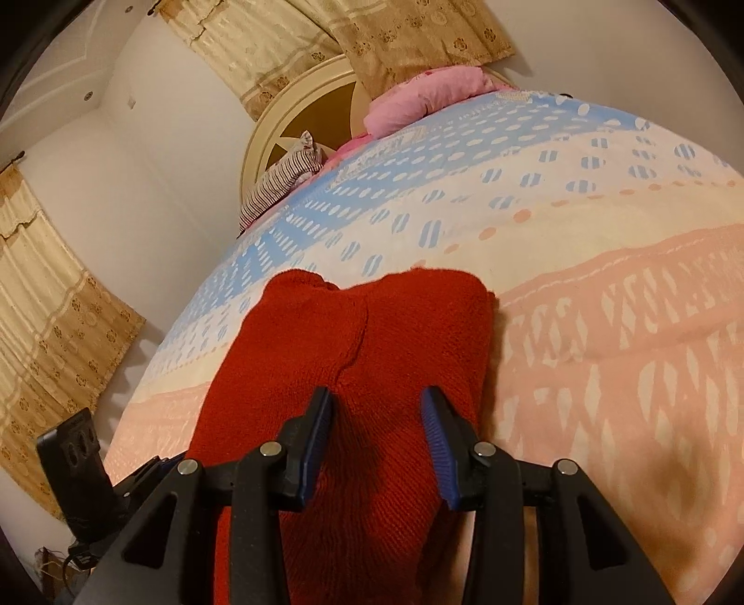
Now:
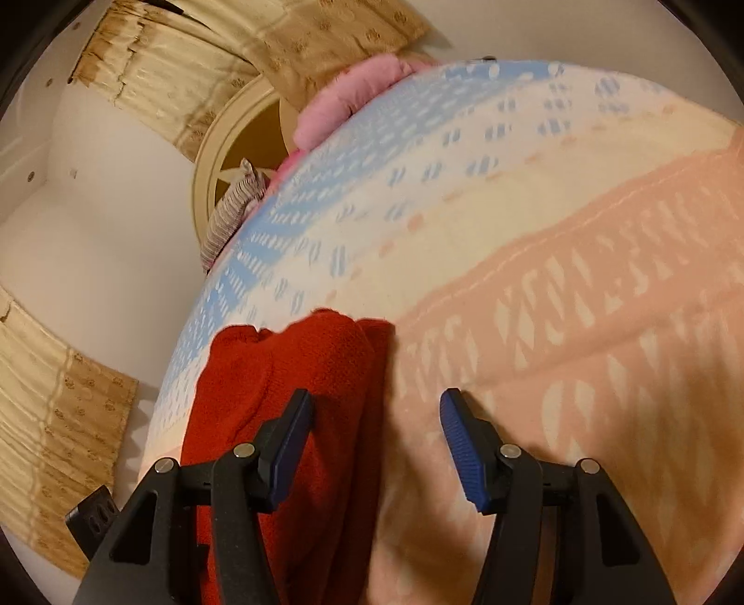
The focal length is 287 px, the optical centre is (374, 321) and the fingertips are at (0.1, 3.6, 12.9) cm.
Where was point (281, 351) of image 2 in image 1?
[377, 298]
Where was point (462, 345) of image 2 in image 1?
[573, 322]
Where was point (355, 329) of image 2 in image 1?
[483, 289]
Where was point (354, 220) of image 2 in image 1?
[447, 203]
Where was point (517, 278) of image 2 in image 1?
[620, 279]
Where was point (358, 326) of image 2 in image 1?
[484, 288]
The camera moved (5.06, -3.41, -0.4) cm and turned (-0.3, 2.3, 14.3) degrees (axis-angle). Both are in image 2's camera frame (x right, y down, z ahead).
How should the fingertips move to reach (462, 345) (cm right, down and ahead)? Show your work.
In image 1: (573, 322)
Lens distortion: too large to triangulate
Estimated depth ≈ 12.2 cm
Right of the camera ≈ 3.9 cm
Down from the camera ≈ 1.0 cm
From the fingertips = (right, down, depth) - fingertips = (3.9, 1.0, 12.2) - (0.1, 3.6, 12.9) = (3.8, -2.6, -0.7) cm
Would closing now pinch that exact spot? no
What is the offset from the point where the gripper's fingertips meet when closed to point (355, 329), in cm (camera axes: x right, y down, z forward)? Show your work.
In image 1: (483, 289)
Lens distortion: small
Without the rotation = (483, 289) rotated by (0.3, -2.3, -14.3) degrees = (459, 264)
Shift in x = 459 - 355 = 104 px
Pixels from centre = 459 - 374 = 85 px
Depth = (focal length × move right - pixels from centre × move ahead) / shift = (287 × 5.06 - 85 × (-0.4)) / 104 = (1452.22 - (-34)) / 104 = 1486.22 / 104 = 14.3 cm
Right of the camera = (x - centre x) × depth / focal length = (355 - 374) × 14.3 / 287 = -0.9 cm
Down from the camera = (y - centre y) × depth / focal length = (329 - 321) × 14.3 / 287 = 0.4 cm
From the fingertips = (right, down, depth) - fingertips = (-0.9, 0.4, 14.3) - (0.1, 3.6, 12.9) = (-1.0, -3.2, 1.4) cm
Would closing now pinch that exact spot? no
